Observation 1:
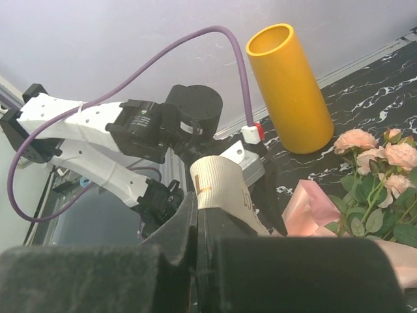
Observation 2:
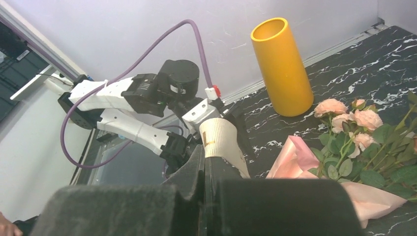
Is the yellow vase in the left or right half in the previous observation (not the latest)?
right
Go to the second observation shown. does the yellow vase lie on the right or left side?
right
